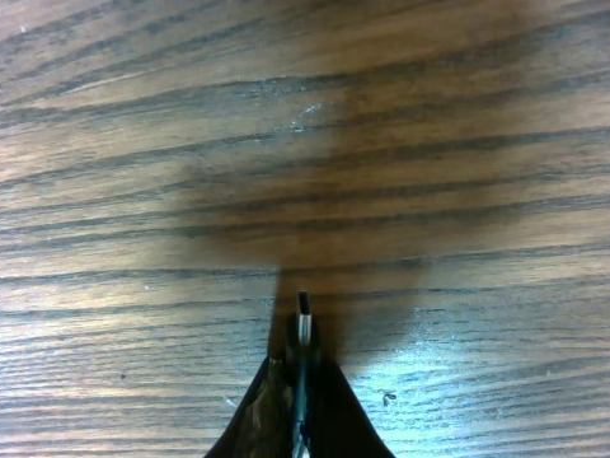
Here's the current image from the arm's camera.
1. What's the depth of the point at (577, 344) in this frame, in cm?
8.4cm
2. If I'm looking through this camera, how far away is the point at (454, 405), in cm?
9.6cm
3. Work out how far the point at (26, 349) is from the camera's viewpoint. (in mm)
105mm
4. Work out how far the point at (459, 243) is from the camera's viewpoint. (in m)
0.077m
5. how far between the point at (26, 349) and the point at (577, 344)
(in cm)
12.9cm
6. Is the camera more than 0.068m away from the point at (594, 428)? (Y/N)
Y
